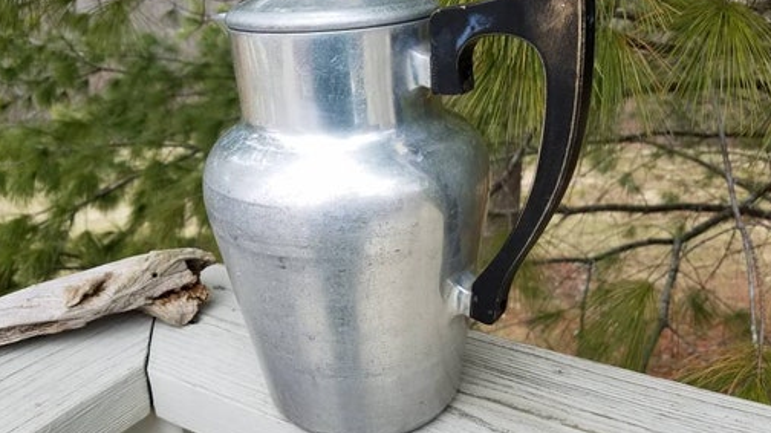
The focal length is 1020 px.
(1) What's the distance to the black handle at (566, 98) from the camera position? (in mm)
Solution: Around 468 mm
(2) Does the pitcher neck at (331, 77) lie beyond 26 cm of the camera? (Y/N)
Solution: Y
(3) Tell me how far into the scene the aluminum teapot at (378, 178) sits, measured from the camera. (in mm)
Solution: Around 483 mm
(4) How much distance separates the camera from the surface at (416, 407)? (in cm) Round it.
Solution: Around 55 cm
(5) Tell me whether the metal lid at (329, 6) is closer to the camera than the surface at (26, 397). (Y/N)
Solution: Y
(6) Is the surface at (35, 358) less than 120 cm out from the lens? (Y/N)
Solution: Y
